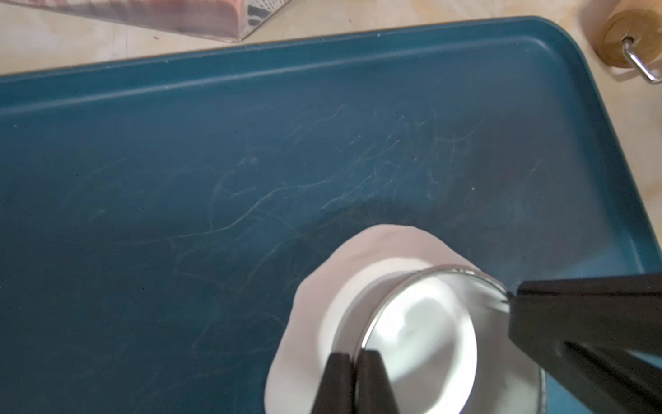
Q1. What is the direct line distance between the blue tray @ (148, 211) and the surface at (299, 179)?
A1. 6.6 centimetres

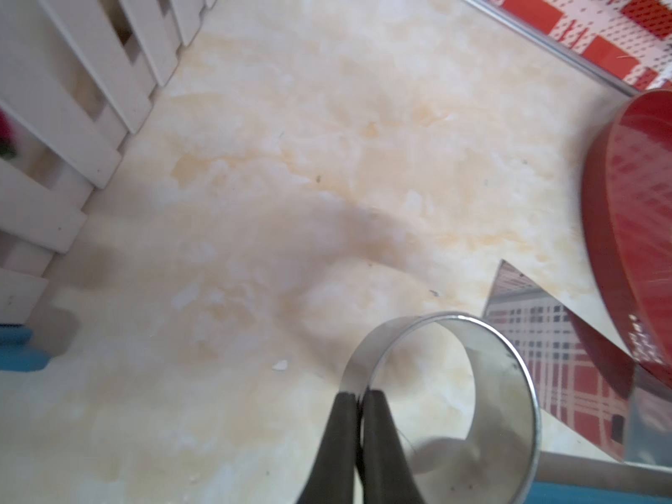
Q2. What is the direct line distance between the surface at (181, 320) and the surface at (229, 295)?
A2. 2.4 centimetres

